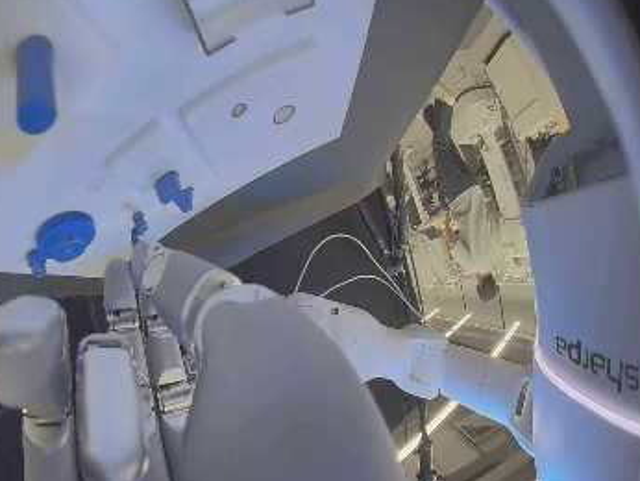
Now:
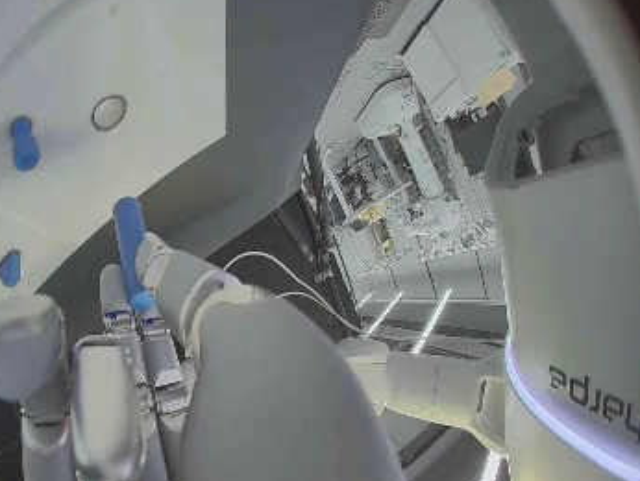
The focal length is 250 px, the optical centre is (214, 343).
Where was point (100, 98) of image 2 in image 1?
[281, 106]
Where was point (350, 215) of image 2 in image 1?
[425, 221]
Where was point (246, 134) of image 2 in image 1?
[352, 139]
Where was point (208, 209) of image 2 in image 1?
[310, 191]
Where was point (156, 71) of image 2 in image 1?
[314, 95]
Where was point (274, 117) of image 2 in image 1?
[373, 129]
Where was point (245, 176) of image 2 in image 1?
[343, 169]
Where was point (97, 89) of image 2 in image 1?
[281, 101]
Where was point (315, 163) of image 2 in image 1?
[397, 166]
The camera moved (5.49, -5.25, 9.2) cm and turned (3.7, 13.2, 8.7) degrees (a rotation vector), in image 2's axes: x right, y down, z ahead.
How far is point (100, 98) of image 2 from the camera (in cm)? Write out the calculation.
Same point in image 1: (281, 106)
Lens distortion: too large to triangulate
Depth by eye ~ 10.7 cm
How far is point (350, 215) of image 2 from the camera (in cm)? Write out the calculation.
Same point in image 1: (425, 221)
Lens distortion: too large to triangulate
Depth by eye ~ 257.3 cm
